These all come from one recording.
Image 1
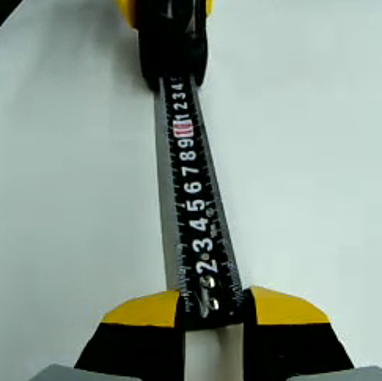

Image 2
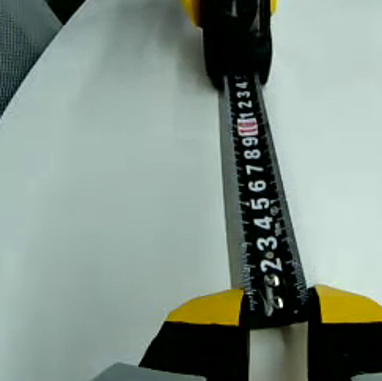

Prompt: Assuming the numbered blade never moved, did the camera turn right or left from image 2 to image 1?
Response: right

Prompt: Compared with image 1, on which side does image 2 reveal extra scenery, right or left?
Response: left

